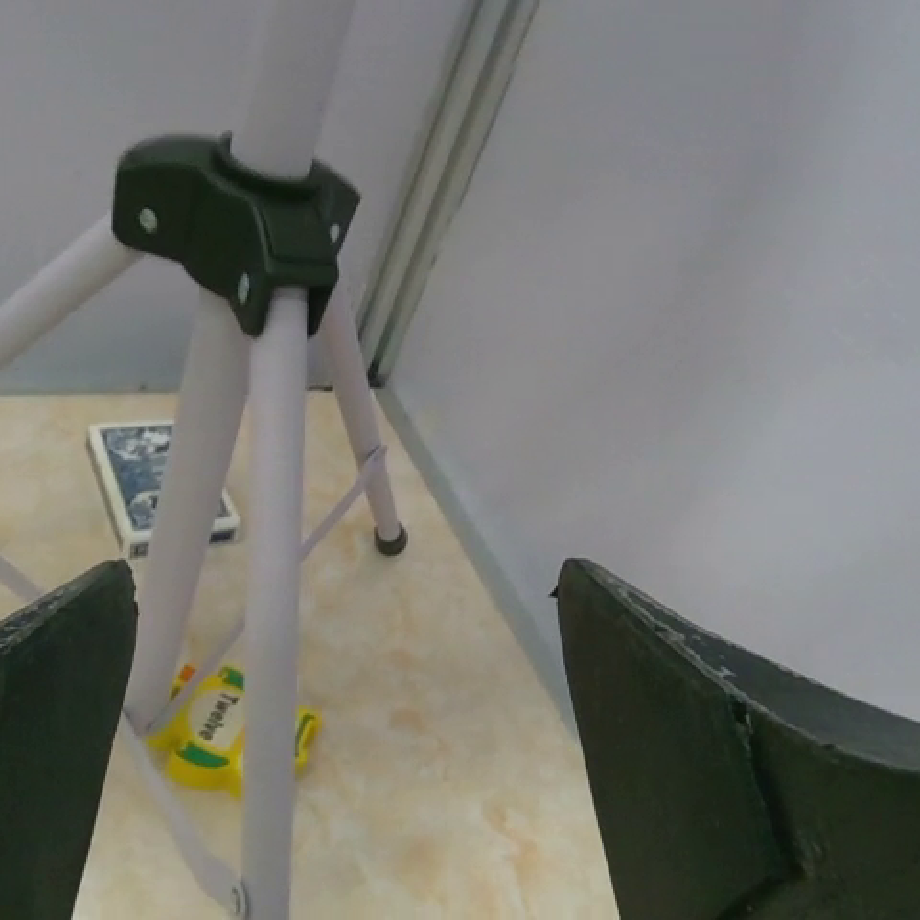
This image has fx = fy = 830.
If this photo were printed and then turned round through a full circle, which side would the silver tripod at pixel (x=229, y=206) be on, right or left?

Left

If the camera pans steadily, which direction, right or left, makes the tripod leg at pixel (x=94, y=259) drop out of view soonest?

Right

